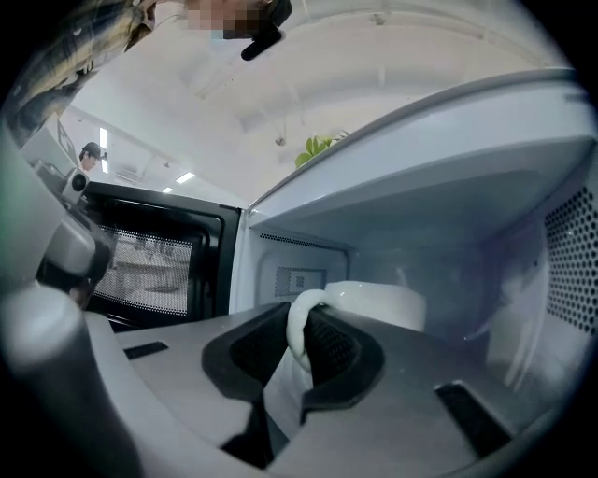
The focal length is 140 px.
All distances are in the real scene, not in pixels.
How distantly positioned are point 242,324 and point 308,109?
307.8cm

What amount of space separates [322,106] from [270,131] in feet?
4.021

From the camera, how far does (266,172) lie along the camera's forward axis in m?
3.428

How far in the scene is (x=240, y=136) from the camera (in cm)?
251.8

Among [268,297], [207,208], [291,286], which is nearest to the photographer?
[207,208]

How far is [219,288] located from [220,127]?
3202 mm

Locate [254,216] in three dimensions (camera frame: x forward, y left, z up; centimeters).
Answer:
(18.9, 6.3, 2.7)

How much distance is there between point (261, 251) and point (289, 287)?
0.323 ft

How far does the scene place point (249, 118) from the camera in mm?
2262

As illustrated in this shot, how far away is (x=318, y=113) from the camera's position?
83.71 inches

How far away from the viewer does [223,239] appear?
188mm

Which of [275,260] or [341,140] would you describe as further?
[275,260]

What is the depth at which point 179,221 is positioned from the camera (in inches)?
6.44

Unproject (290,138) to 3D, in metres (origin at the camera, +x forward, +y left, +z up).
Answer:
(2.810, 0.222, 2.190)

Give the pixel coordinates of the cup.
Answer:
[379, 304]

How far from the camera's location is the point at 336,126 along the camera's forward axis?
7.795 ft

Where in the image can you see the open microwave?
(439,186)

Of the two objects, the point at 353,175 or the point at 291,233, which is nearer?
the point at 353,175

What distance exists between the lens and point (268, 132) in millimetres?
2633
